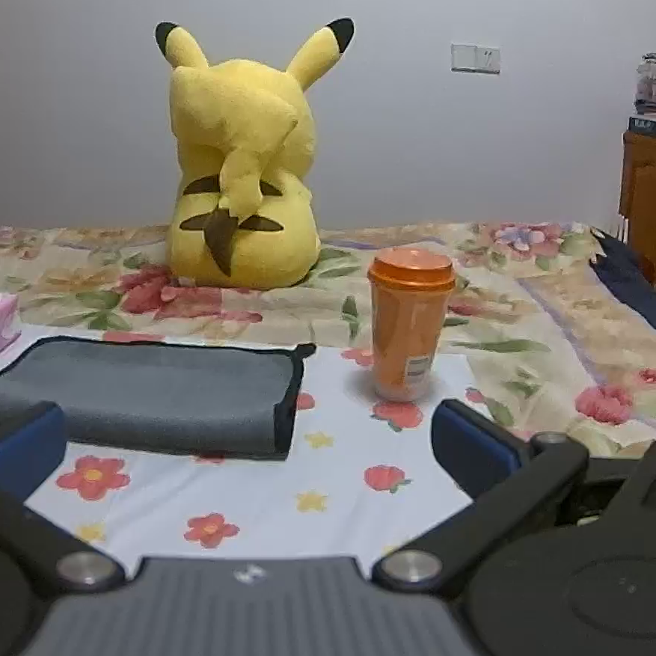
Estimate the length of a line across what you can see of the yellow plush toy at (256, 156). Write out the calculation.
Physical span: about 36.0 cm
Opposite edges: (255, 62), (259, 288)
Span in pixels = sqrt((259 - 255)^2 + (288 - 62)^2) = 226 px
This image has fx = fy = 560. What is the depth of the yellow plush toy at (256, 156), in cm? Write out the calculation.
Depth = focal length * physical span / span in pixels = 560 * 36.0 / 226 = 89.2 cm
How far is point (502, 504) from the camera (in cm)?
6.8
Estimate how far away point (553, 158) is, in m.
1.719
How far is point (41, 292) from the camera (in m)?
0.881
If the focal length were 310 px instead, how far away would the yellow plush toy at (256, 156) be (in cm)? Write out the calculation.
Depth = focal length * physical span / span in pixels = 310 * 36.0 / 226 = 49.4 cm
